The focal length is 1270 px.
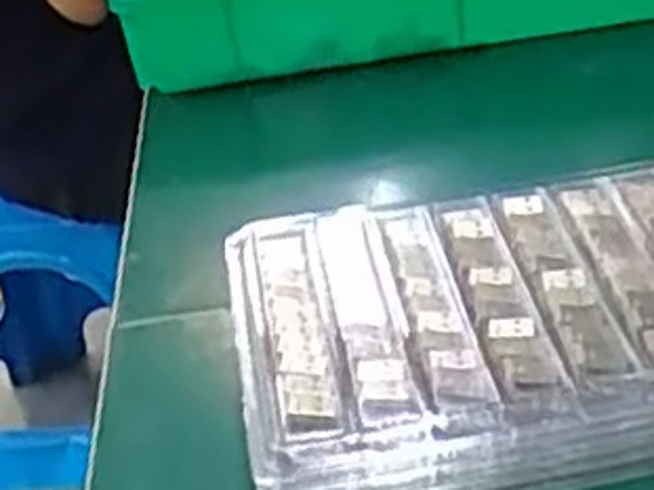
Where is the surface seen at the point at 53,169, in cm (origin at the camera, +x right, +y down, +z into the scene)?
(-26.7, -7.5, 126.4)

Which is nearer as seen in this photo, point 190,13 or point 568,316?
point 568,316

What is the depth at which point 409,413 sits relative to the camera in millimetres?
477

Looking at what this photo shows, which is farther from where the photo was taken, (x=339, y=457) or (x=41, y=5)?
(x=41, y=5)

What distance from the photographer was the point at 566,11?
1.04m

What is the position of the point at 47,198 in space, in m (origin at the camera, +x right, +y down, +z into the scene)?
(-0.289, -0.049, 1.343)

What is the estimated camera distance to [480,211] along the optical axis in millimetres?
577

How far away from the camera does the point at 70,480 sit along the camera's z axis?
5.130 feet

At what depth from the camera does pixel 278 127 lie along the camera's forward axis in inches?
32.53

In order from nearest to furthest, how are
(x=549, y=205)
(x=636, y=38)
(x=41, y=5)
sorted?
(x=549, y=205)
(x=636, y=38)
(x=41, y=5)

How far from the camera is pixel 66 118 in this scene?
3.903 ft

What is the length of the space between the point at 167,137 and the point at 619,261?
36.4 cm

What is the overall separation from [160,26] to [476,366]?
42.6 cm

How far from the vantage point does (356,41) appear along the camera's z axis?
824mm

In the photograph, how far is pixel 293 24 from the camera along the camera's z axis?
2.683 ft

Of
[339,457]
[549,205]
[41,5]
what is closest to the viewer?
[339,457]

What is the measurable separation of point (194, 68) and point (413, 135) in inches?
6.01

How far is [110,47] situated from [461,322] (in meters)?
0.65

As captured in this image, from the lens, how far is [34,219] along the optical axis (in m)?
1.38

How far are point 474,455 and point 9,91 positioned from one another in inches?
34.35

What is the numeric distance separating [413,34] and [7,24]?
0.50 m

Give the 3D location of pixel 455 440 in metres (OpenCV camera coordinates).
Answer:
(0.047, 0.072, 0.464)
